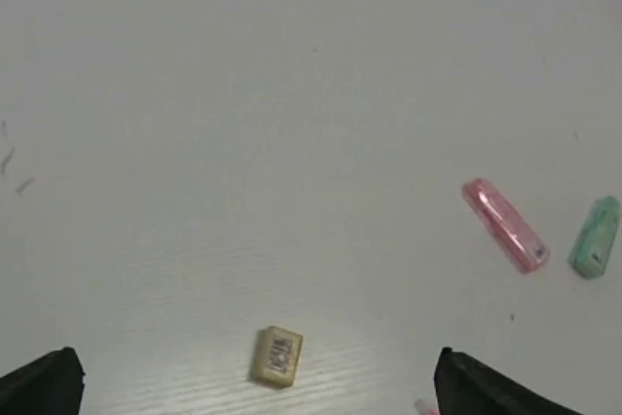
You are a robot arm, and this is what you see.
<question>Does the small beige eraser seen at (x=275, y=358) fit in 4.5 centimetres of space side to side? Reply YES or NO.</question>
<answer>YES</answer>
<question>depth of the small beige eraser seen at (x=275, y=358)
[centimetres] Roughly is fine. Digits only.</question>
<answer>38</answer>
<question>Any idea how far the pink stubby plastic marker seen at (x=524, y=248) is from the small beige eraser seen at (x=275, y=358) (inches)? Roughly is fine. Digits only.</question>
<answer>9</answer>
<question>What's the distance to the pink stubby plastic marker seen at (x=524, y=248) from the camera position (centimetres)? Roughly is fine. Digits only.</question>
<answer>48</answer>
